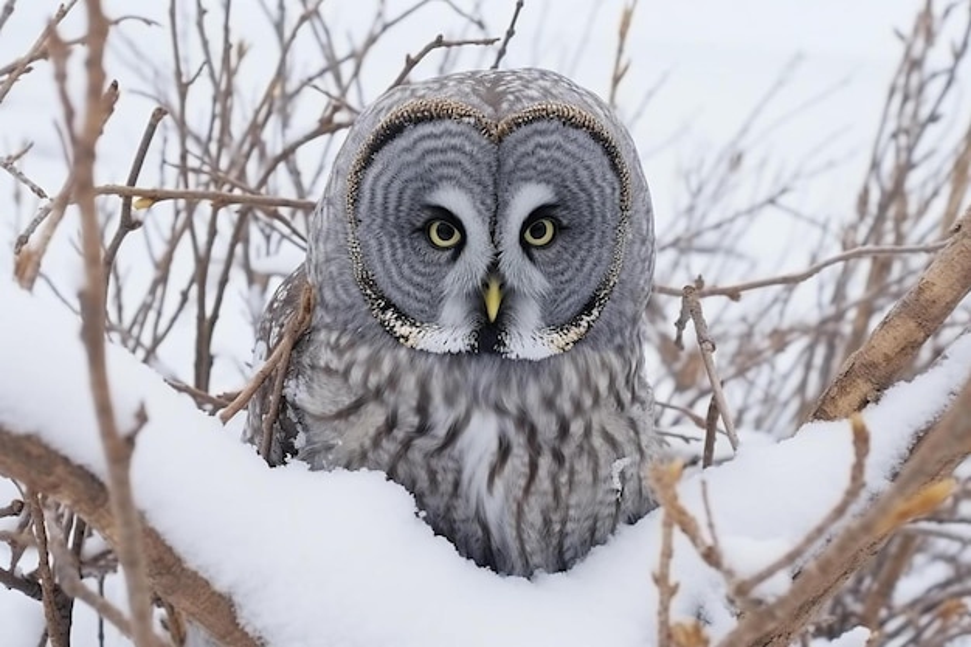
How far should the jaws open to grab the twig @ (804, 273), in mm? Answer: 7
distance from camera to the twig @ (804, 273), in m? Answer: 1.281
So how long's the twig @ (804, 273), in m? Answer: 0.220
